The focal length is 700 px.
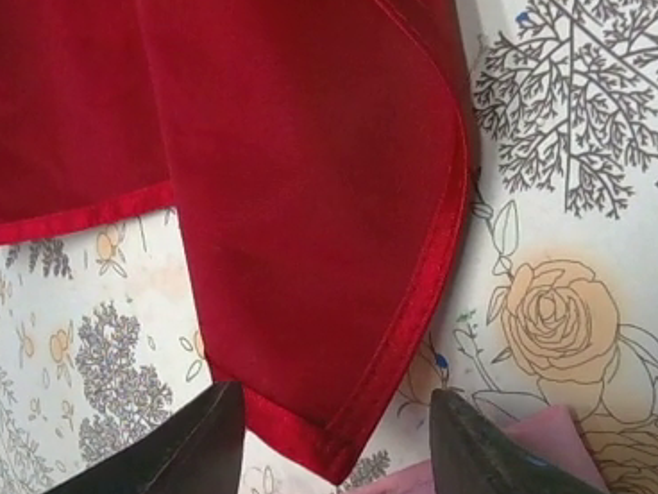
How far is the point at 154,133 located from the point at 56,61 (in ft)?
0.199

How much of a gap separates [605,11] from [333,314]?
3.32 inches

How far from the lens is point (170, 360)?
23.7 cm

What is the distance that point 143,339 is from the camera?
0.246m

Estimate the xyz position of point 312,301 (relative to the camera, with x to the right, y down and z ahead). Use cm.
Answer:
(-0.4, 1.3, 16.6)

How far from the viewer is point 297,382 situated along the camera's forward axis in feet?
0.535

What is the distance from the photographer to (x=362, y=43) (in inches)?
6.43

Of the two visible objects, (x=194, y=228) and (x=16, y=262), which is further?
(x=16, y=262)

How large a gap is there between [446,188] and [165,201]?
10.7cm

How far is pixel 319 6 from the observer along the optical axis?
0.540 ft

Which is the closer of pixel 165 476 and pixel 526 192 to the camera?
pixel 165 476

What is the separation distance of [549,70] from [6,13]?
0.212 metres

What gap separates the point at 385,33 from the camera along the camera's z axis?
0.161 m

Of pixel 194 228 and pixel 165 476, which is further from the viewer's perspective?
pixel 194 228

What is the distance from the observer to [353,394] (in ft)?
0.521

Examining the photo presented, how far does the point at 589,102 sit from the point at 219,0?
3.45 inches

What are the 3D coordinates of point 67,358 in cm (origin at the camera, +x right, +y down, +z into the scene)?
(-10.6, 4.5, 28.2)

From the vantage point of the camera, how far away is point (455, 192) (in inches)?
6.12

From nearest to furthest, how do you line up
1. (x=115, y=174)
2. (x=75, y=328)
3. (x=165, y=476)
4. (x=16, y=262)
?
1. (x=165, y=476)
2. (x=115, y=174)
3. (x=75, y=328)
4. (x=16, y=262)

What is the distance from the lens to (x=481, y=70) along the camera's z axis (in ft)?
0.511

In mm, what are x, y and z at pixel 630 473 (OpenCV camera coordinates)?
(62, 46, 139)

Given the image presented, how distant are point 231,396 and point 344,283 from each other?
43mm

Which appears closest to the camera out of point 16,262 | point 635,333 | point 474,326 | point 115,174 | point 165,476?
point 165,476
